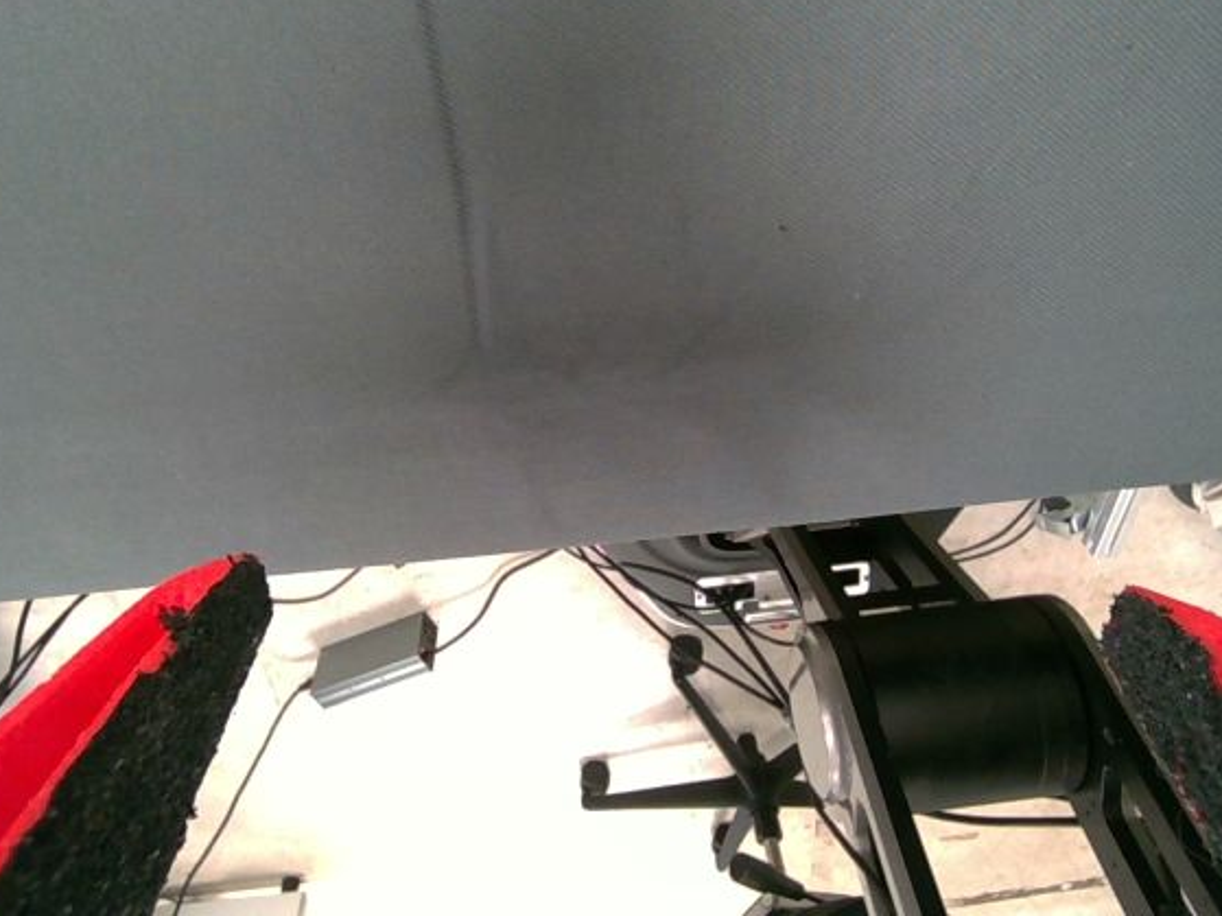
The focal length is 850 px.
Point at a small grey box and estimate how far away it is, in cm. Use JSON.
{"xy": [394, 652], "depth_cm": 139.0}
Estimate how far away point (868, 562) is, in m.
0.827
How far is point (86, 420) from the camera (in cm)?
19.6
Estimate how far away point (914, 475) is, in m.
0.227
